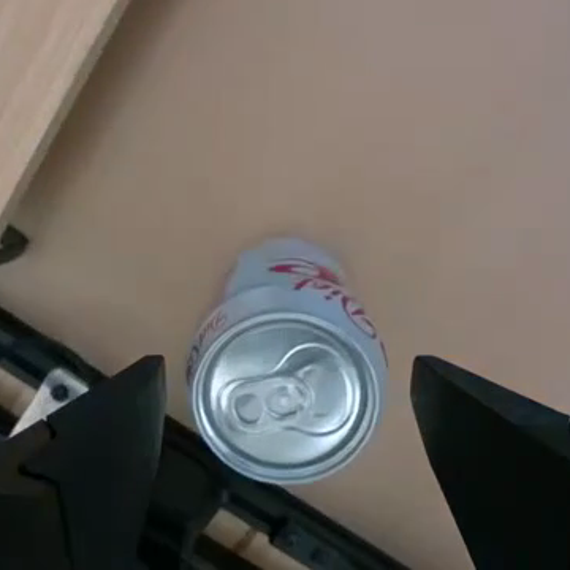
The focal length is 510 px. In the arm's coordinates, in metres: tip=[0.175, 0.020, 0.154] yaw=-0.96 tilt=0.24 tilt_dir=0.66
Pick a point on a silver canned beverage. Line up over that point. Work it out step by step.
Silver canned beverage: pixel (288, 366)
Going straight down, the gripper lands at: (288, 378)
Offset right in the image ~ 0.000 m
Offset up in the image ~ 0.003 m
Image right, in the arm's axes = (cos(yaw), sin(yaw)) = (cos(-0.96), sin(-0.96)) = (0.574, -0.819)
Image up, in the arm's axes = (-sin(yaw), cos(yaw)) = (0.819, 0.574)
Move = offset right * image right + offset up * image up = 0.000 * (0.574, -0.819) + 0.003 * (0.819, 0.574) = (0.002, 0.002) m
New position = tip + move = (0.175, 0.020) + (0.002, 0.002) = (0.177, 0.022) m
Length of the move = sqrt(0.002**2 + 0.002**2) = 0.003 m
Already lined up (within 0.02 m)? 0.003 < 0.02, so yes
